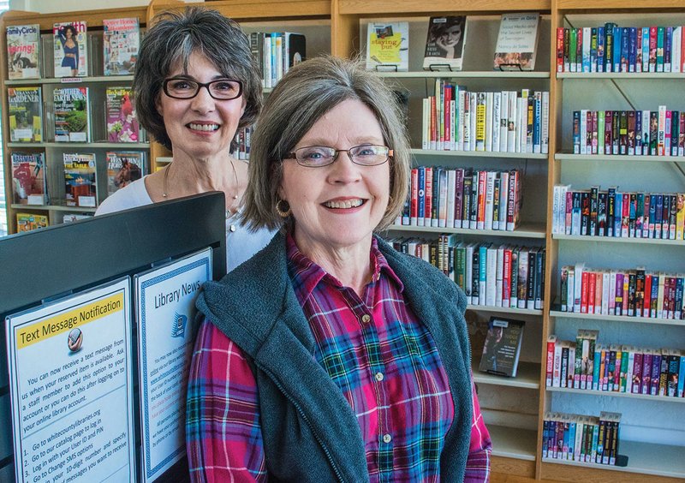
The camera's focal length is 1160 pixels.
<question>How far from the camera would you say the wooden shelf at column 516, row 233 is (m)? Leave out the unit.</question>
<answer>4.79</answer>
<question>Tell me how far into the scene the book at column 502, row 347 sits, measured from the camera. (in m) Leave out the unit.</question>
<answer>4.94</answer>
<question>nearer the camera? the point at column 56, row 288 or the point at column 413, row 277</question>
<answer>point at column 56, row 288</answer>
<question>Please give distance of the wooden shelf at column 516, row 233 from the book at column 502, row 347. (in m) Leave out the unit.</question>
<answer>0.51</answer>
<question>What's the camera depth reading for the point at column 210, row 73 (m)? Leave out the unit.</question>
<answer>3.01</answer>
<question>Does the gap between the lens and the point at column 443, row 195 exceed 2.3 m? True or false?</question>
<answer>True</answer>
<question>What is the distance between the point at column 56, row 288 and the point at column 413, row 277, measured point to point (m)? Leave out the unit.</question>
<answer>0.94</answer>
